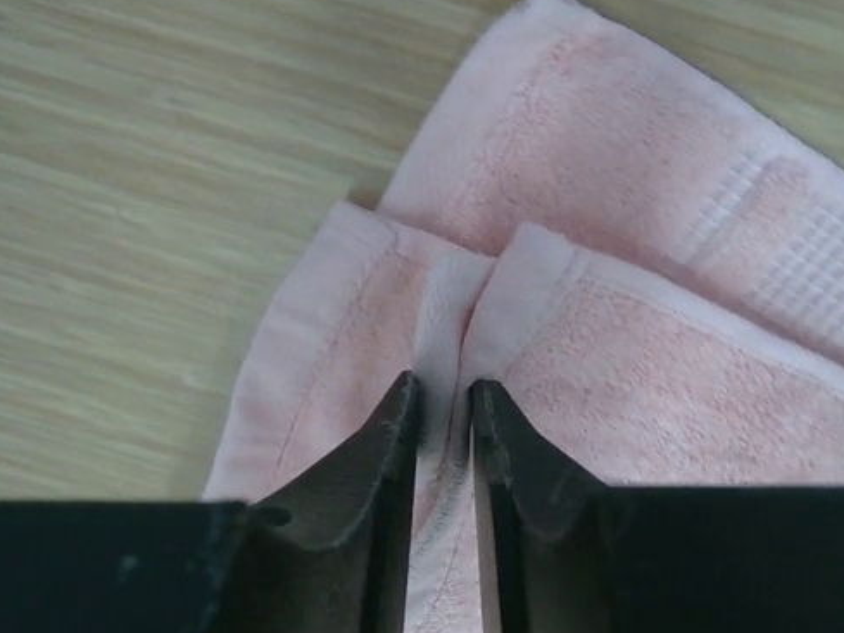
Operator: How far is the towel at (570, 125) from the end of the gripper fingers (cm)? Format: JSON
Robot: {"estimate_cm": 6.6}
